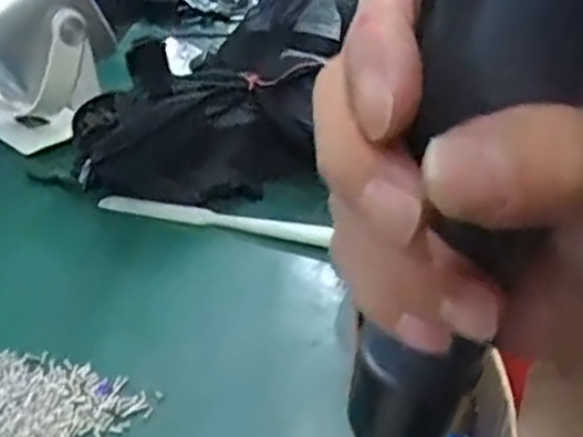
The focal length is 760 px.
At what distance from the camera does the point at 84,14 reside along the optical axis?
70.5cm

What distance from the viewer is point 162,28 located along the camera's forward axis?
106.4 centimetres

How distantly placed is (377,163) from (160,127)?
0.554 m

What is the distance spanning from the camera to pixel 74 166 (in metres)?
0.676

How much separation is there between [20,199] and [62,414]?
10.05 inches

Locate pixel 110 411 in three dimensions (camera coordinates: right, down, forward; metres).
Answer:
(-0.106, 0.113, 0.463)

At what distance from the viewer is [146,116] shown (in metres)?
0.675

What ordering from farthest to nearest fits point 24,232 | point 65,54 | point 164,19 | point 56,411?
point 164,19 > point 65,54 > point 24,232 > point 56,411

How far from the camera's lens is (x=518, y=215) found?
0.134 metres

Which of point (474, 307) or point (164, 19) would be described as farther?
point (164, 19)

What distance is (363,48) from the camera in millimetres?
146

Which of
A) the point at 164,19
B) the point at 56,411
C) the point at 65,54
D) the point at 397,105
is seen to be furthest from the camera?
the point at 164,19

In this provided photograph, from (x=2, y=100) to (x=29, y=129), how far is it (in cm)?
4.1

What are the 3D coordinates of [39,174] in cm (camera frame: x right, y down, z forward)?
(-21.9, -3.9, 68.6)

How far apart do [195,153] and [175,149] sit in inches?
0.70

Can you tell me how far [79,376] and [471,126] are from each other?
1.319 ft

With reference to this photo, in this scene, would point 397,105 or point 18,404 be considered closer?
point 397,105

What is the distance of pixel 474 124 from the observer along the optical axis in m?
0.137

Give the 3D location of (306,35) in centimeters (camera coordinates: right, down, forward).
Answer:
(1.8, -21.0, 86.6)

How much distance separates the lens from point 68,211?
0.653 m

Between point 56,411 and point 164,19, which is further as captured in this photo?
point 164,19

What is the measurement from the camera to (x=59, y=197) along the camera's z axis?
0.661 meters

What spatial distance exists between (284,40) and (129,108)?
0.960 ft
